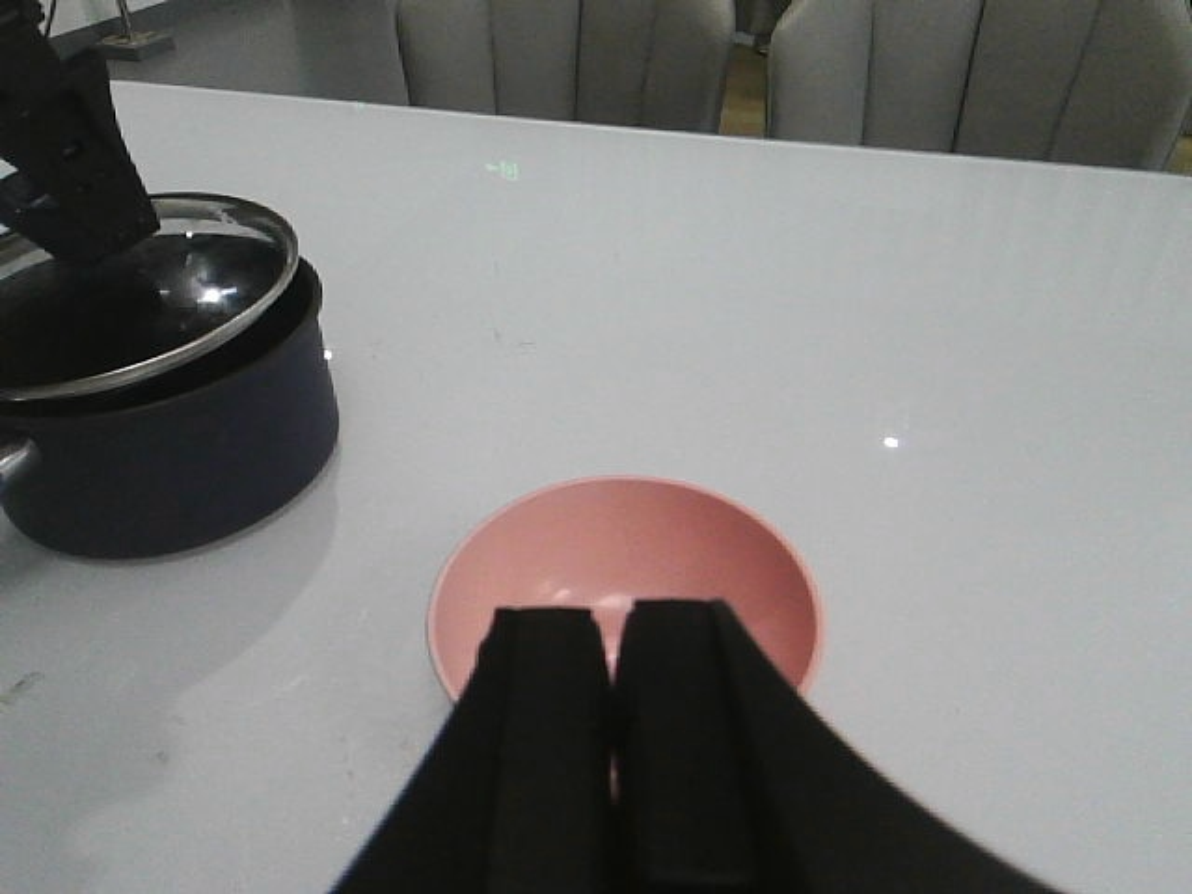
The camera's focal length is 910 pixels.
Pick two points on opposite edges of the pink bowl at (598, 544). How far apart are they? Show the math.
Actual size ≈ 13.3 cm
Opposite edges: (435, 590), (811, 580)
Size in the image = √((811 − 435)² + (590 − 580)²) = 376 px
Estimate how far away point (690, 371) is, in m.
0.533
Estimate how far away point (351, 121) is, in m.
0.899
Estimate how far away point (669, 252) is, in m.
0.658
